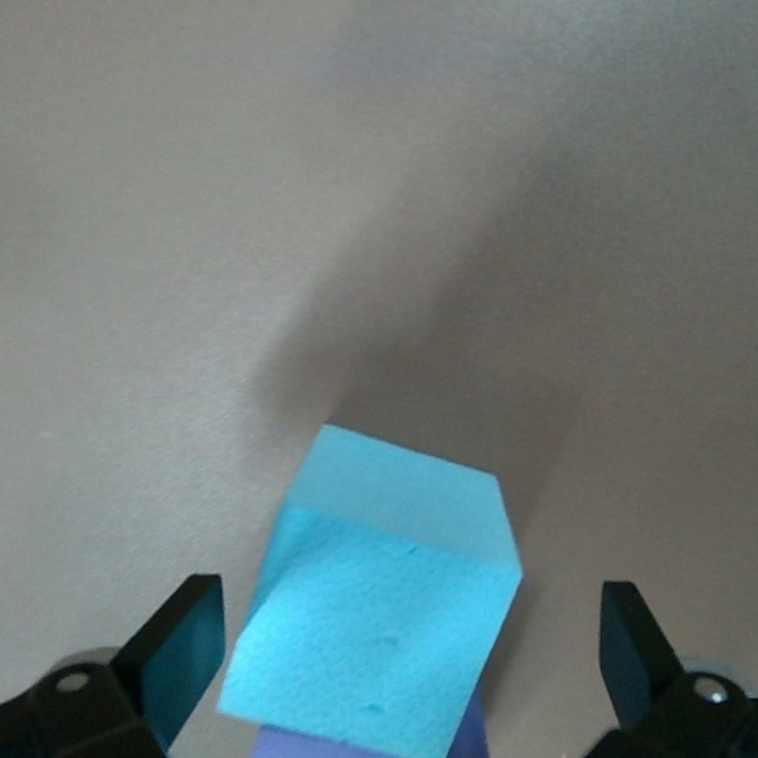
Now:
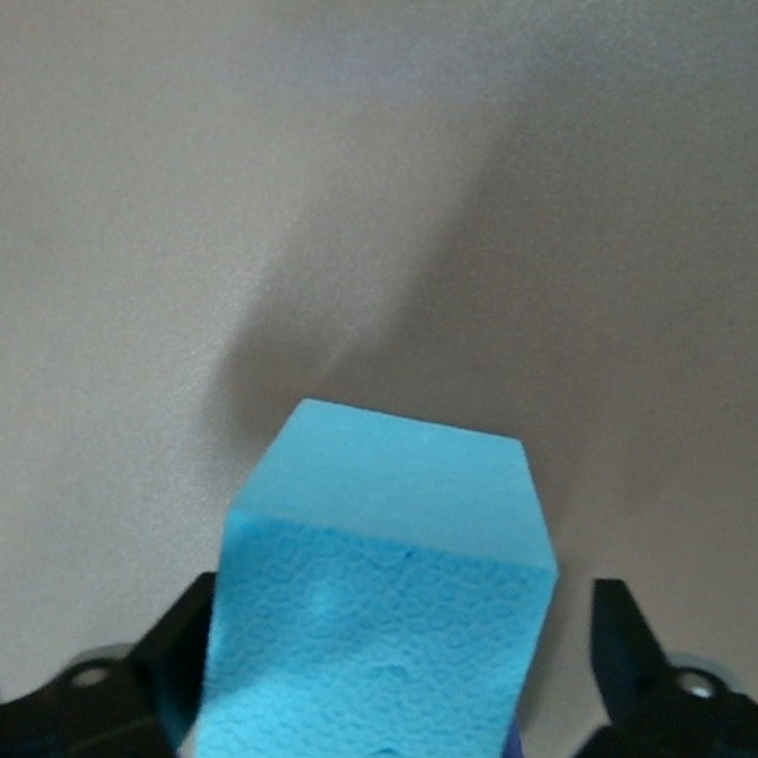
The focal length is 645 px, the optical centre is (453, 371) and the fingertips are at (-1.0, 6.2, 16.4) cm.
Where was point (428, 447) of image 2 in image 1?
[425, 473]
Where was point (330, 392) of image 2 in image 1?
[355, 410]
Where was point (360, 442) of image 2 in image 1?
[373, 463]
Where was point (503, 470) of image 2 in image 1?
[481, 496]
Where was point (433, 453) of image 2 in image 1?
[429, 478]
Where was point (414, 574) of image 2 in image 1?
[415, 565]
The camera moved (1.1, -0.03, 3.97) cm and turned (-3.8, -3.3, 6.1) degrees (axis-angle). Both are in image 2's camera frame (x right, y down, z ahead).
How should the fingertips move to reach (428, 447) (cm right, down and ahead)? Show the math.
In image 1: (425, 473)
Lens distortion: small
With the camera's turn undone = (425, 473) rotated by (3.8, 3.3, -6.1) degrees = (471, 430)
Disparity in x = 471 - 428 = 43 px
Pixels from centre = 471 - 453 = 18 px
Depth = (focal length * move right - pixels from centre * move ahead) / disparity = (645 * 1.1 - 18 * 3.97) / 43 = (709.5 - 71.46) / 43 = 638.04 / 43 = 14.8 cm
Right of the camera = (x - centre x) * depth / focal length = (428 - 453) * 14.8 / 645 = -0.6 cm
Down from the camera = (y - centre y) * depth / focal length = (447 - 371) * 14.8 / 645 = 1.7 cm
Offset = (right, down, depth) - fingertips = (-0.6, 1.7, 14.8) - (-1.0, 6.2, 16.4) = (0.4, -4.5, -1.6) cm
Would the fingertips close on that exact spot? no
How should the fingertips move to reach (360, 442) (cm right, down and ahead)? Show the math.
In image 1: (373, 463)
Lens distortion: small
With the camera's turn undone = (373, 463) rotated by (3.8, 3.3, -6.1) degrees = (419, 425)
Disparity in x = 419 - 360 = 59 px
Pixels from centre = 419 - 453 = -34 px
Depth = (focal length * move right - pixels from centre * move ahead) / disparity = (645 * 1.1 - (-34) * 3.97) / 59 = (709.5 - (-134.98)) / 59 = 844.48 / 59 = 14.3 cm
Right of the camera = (x - centre x) * depth / focal length = (360 - 453) * 14.3 / 645 = -2.1 cm
Down from the camera = (y - centre y) * depth / focal length = (442 - 371) * 14.3 / 645 = 1.6 cm
Offset = (right, down, depth) - fingertips = (-2.1, 1.6, 14.3) - (-1.0, 6.2, 16.4) = (-1.1, -4.6, -2.1) cm
Would the fingertips close on that exact spot? no
